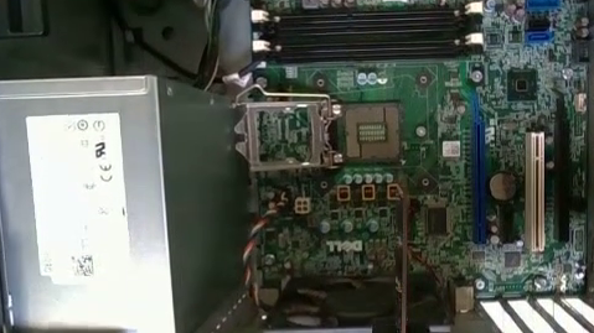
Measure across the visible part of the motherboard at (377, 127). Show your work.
Physical size ≈ 24.4 cm
Edges: (247, 126), (586, 131)
Size in pixels = √((586 - 247)² + (131 - 126)²) = 339 px
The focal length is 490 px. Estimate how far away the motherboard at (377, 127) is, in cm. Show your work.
Distance = focal length · physical size / size in pixels = 490 · 24.4 / 339 = 35.3 cm
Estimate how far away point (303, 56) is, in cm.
35.1
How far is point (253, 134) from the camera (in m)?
0.34
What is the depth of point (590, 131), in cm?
35.7
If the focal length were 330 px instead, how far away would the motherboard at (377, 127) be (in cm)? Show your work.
Distance = focal length · physical size / size in pixels = 330 · 24.4 / 339 = 23.8 cm
